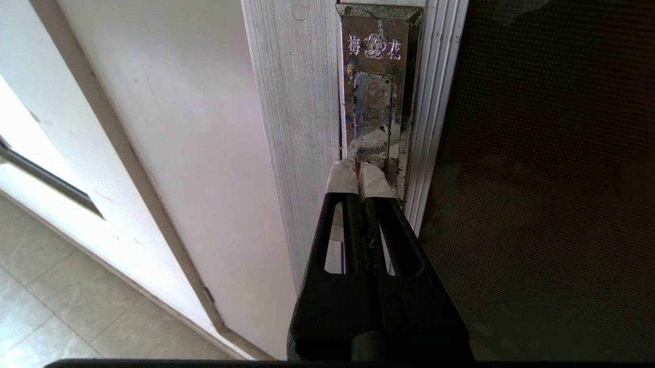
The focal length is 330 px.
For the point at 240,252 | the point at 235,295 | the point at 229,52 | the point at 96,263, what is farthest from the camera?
the point at 96,263

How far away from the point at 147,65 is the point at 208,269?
26.07 inches

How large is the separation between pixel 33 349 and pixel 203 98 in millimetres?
1744

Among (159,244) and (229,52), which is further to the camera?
(159,244)

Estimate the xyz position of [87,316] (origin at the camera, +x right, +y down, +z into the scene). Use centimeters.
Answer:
(-114.6, 62.9, 155.8)

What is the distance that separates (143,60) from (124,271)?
1.419 m

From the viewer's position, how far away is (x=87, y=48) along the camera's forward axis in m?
0.556

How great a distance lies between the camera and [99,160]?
0.789 metres

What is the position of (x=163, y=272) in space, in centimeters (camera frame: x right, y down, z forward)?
(-58.3, 31.2, 116.5)

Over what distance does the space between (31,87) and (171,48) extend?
0.501 metres

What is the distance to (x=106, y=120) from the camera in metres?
0.679

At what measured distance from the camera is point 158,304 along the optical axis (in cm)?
154.7

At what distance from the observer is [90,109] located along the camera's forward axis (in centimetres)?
65.2

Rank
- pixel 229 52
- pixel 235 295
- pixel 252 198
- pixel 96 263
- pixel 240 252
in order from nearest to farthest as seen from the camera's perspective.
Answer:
pixel 229 52 → pixel 252 198 → pixel 240 252 → pixel 235 295 → pixel 96 263

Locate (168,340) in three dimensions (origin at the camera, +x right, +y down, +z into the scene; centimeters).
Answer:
(-71.0, 69.1, 145.5)

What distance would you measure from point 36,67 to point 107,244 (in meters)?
0.946

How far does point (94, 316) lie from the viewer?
5.116 feet

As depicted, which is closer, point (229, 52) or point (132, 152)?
point (229, 52)

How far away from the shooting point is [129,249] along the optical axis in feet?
3.964

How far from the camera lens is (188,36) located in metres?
0.403

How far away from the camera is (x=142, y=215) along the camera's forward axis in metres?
0.891

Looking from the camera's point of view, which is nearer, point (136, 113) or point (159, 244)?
point (136, 113)

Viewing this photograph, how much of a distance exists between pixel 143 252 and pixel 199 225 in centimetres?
48.2
